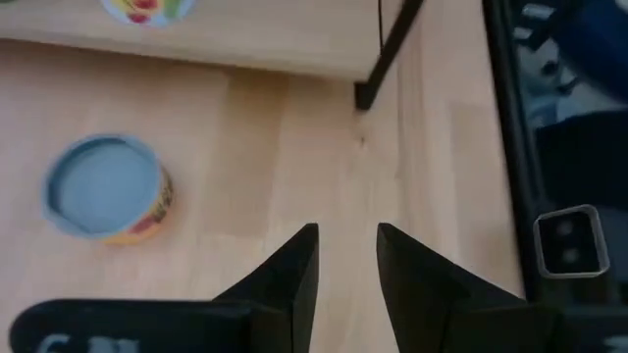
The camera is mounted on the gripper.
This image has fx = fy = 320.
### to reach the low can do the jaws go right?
nope

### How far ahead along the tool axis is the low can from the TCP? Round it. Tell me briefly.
Looks like 8 cm.

